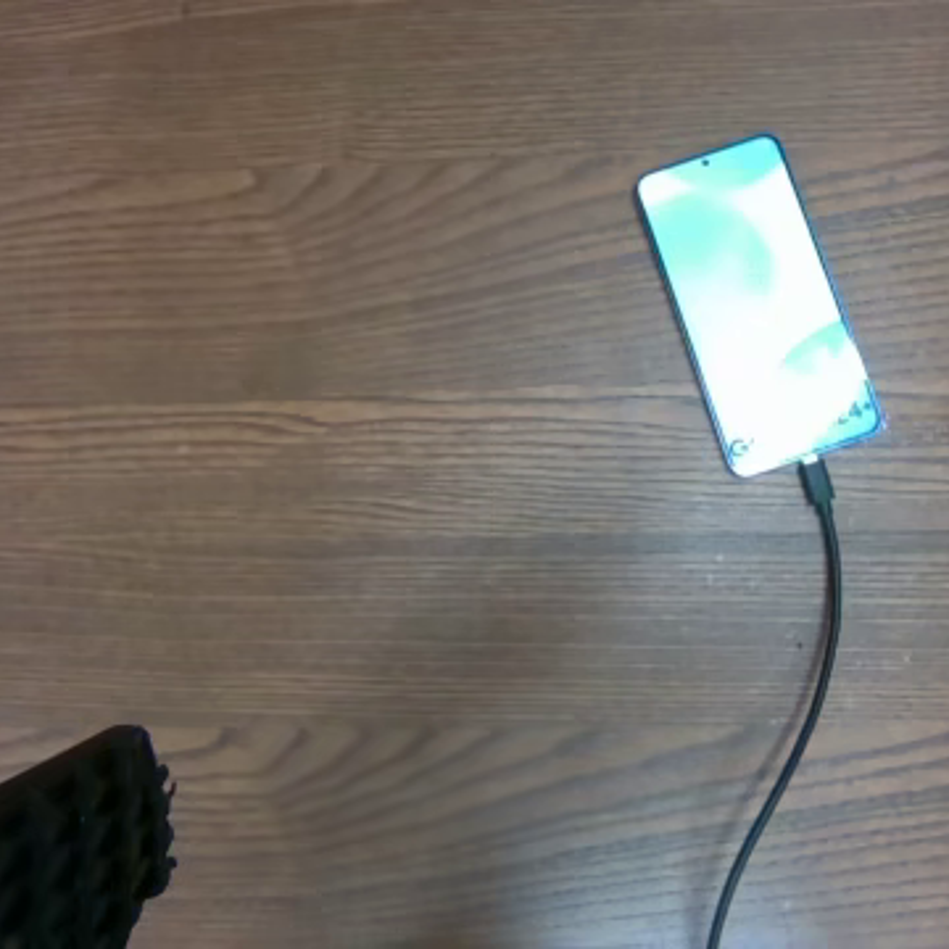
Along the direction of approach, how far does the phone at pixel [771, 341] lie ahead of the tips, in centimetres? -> roughly 32.5 centimetres
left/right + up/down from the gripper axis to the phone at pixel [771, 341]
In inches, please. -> right 3.6 inches and down 2.0 inches
